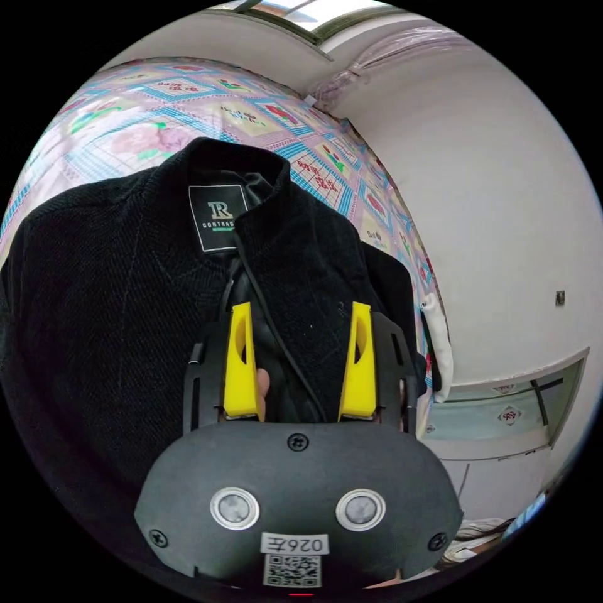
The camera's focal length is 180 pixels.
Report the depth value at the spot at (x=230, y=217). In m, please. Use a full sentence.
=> The range from the camera to the spot at (x=230, y=217) is 0.165 m.
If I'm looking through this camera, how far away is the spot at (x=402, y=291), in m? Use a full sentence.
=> From the viewpoint of this photo, the spot at (x=402, y=291) is 0.277 m away.
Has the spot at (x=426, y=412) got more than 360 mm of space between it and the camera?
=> yes
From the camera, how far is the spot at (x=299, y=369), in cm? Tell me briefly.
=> The spot at (x=299, y=369) is at a depth of 16.6 cm.
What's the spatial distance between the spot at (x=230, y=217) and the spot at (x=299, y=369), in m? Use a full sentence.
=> The segment joining the spot at (x=230, y=217) and the spot at (x=299, y=369) has a length of 0.173 m.
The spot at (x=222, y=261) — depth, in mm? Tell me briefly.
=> The spot at (x=222, y=261) sits 147 mm from the camera.
